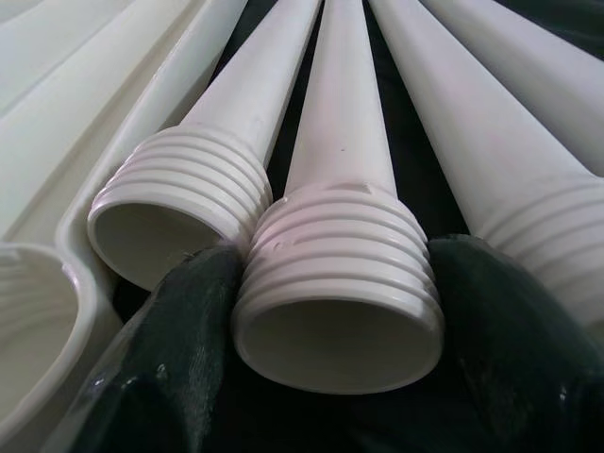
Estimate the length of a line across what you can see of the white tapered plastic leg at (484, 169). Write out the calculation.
True span: about 3.7 cm
Opposite edges: (456, 199), (535, 118)
Span in pixels = sqrt((535 - 456)^2 + (199 - 118)^2) = 113 px
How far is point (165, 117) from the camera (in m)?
0.15
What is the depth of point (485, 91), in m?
0.14
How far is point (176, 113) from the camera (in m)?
0.15
